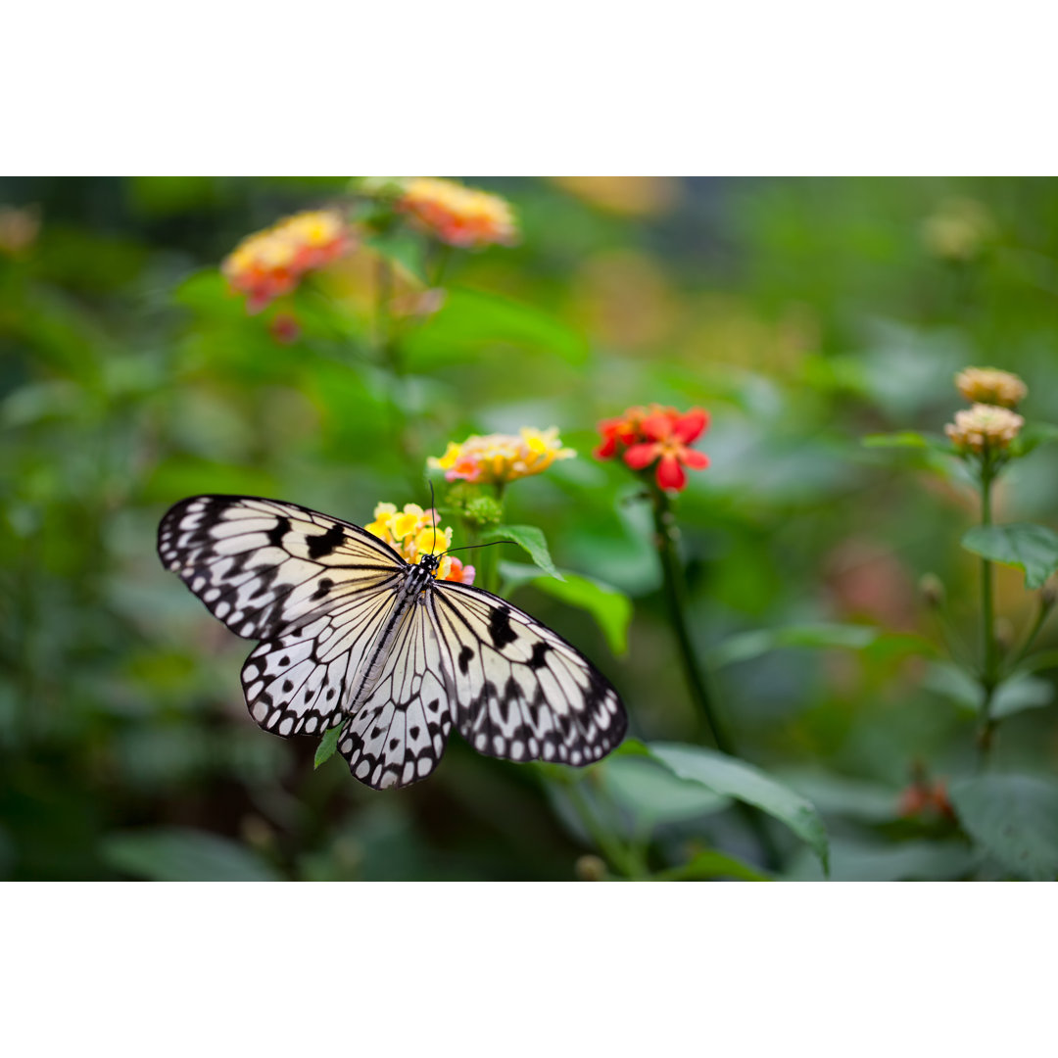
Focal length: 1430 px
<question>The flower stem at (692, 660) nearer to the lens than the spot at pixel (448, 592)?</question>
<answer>no</answer>
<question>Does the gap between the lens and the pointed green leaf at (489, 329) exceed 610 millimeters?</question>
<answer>no</answer>
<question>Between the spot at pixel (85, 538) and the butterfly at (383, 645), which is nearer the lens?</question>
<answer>the butterfly at (383, 645)</answer>
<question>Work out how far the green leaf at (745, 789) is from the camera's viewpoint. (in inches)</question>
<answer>12.9 inches</answer>
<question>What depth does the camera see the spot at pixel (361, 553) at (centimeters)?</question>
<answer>31.8 centimeters</answer>
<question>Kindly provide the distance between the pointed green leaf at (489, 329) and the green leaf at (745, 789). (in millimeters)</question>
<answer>193 millimeters</answer>
